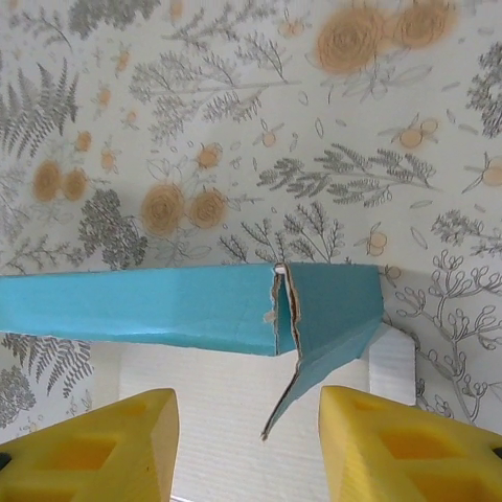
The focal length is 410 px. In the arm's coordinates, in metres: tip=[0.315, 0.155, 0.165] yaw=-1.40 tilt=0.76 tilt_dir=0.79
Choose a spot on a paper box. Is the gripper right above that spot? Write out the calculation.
Paper box: pixel (318, 309)
Where the gripper would land: (317, 378)
Offset right in the image ~ 0.003 m
Offset up in the image ~ 0.023 m
Image right, in the arm's axes = (cos(yaw), sin(yaw)) = (cos(-1.40), sin(-1.40)) = (0.170, -0.985)
Image up, in the arm's axes = (-sin(yaw), cos(yaw)) = (0.985, 0.170)
Move = offset right * image right + offset up * image up = 0.003 * (0.170, -0.985) + 0.023 * (0.985, 0.170) = (0.023, 0.001) m
New position = tip + move = (0.315, 0.155) + (0.023, 0.001) = (0.338, 0.156) m
Length of the move = sqrt(0.023**2 + 0.001**2) = 0.023 m
Lined up (within 0.02 m)? 0.023 >= 0.02, so no
